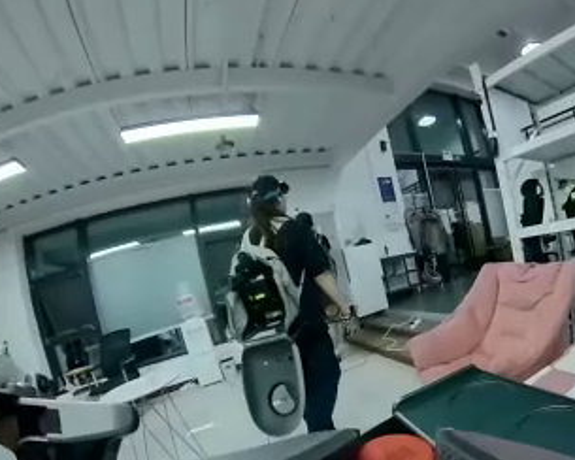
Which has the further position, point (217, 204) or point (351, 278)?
point (217, 204)

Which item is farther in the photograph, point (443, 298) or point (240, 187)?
point (240, 187)

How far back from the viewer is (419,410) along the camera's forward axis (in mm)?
257

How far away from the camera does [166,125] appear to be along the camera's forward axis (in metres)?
2.595

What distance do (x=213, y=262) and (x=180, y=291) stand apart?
760mm

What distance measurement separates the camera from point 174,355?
4121 millimetres

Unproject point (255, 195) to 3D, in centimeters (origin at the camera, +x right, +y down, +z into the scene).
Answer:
(-16.6, -17.9, 155.8)

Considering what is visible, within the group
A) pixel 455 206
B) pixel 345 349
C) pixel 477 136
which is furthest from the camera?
pixel 477 136

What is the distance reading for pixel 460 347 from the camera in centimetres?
111.4

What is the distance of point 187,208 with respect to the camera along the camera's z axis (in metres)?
4.593

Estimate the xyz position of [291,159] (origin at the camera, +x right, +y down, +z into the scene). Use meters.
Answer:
(0.032, -1.089, 4.590)

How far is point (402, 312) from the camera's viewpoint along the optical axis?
3589 mm

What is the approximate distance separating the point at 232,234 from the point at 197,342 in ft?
5.476

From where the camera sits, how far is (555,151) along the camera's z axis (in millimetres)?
1100

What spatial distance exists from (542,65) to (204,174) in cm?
413.4

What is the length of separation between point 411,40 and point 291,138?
2.137m

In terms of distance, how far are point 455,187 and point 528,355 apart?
5578 mm

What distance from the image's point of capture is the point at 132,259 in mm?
4322

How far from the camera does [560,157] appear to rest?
120.3 cm

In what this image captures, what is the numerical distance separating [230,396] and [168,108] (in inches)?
118.53

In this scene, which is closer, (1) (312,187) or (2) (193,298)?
(2) (193,298)

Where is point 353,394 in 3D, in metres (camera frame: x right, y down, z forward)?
(0.486, 1.395, 2.125)

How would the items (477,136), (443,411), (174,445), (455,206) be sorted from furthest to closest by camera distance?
(477,136), (455,206), (174,445), (443,411)
